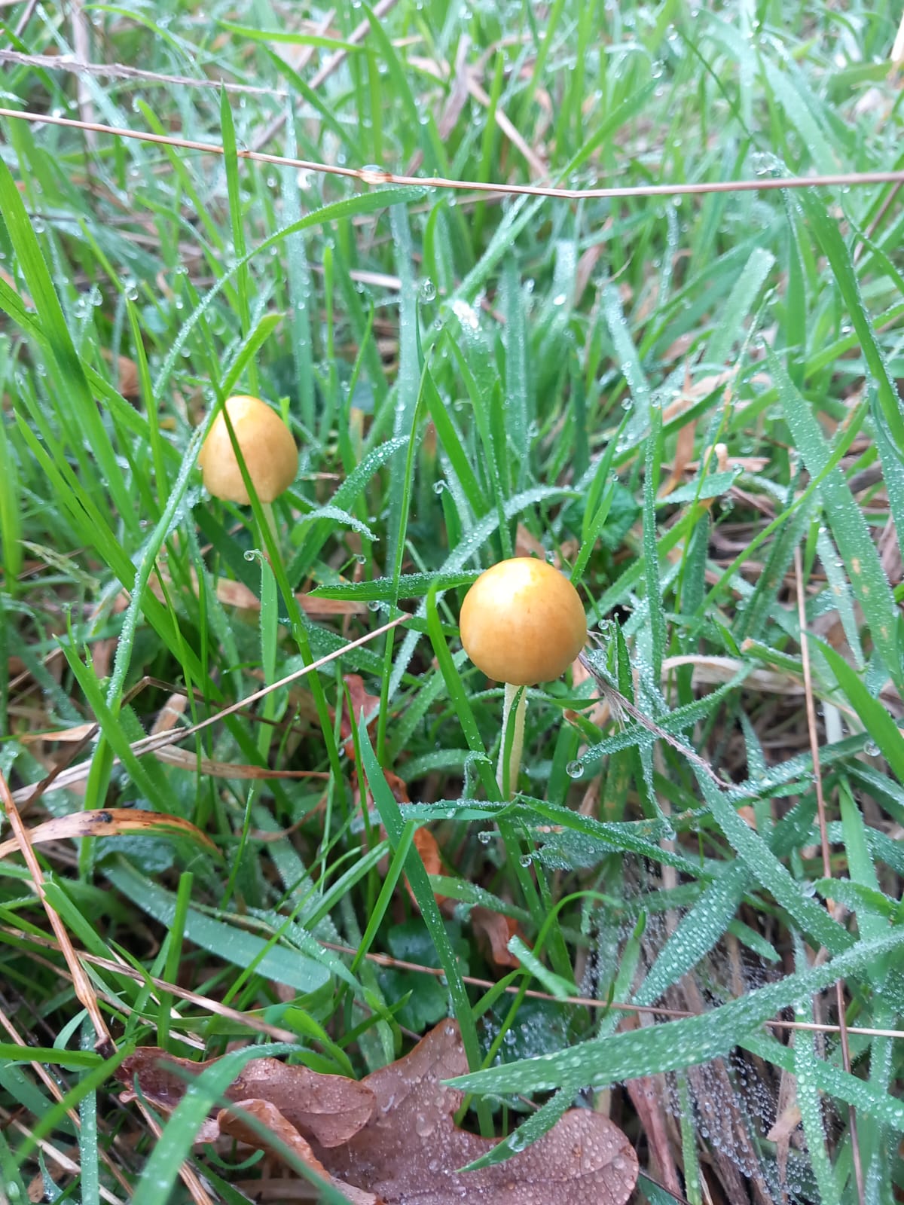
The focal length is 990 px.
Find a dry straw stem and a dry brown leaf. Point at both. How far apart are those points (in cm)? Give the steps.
Dry straw stem: pixel (205, 723), depth ≈ 16.0 cm
Dry brown leaf: pixel (261, 1082), depth ≈ 14.7 cm
Offset in the image plane ≈ 5.3 cm
Depth offset = 16.0 − 14.7 = 1.3 cm
Straight-line distance = √(offset in the image plane² + depth offset²) = √(5.3² + 1.3²) = 5.5 cm
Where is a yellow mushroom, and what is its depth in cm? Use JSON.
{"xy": [521, 634], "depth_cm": 14.1}
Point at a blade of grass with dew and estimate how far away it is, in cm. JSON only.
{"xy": [423, 901], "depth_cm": 14.6}
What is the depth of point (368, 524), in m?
0.205
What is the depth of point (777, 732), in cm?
19.1
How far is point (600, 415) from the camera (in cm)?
24.0
